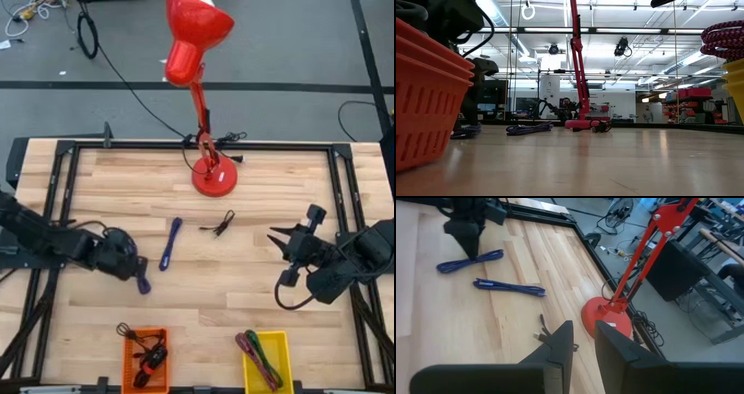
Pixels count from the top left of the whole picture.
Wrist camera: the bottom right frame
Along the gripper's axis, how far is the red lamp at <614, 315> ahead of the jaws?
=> 34.4 centimeters from the fingertips.
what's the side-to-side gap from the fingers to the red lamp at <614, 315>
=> I'd say 11.6 centimeters to the right.
